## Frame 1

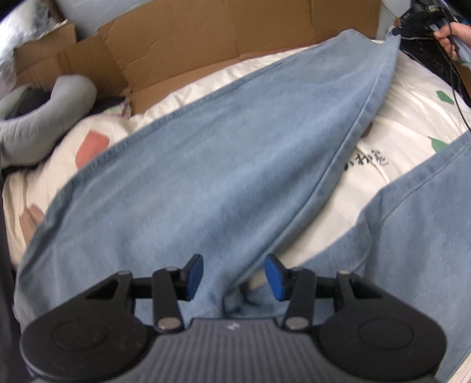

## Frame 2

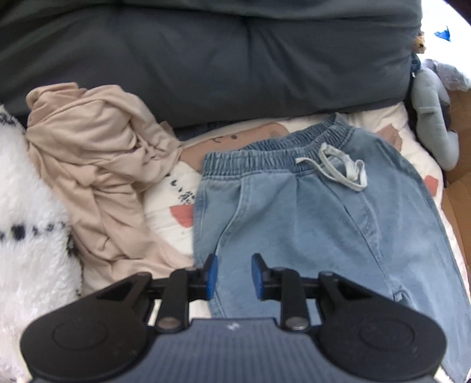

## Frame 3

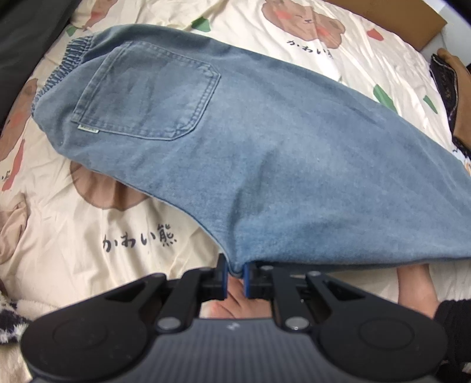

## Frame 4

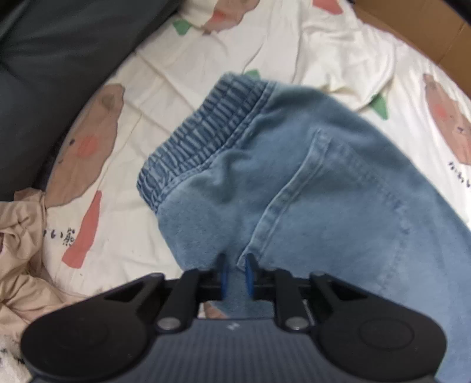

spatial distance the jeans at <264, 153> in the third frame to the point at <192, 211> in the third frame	7.5 centimetres.
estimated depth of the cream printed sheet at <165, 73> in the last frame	23.9 centimetres.
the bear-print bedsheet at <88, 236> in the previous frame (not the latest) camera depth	19.7 centimetres.
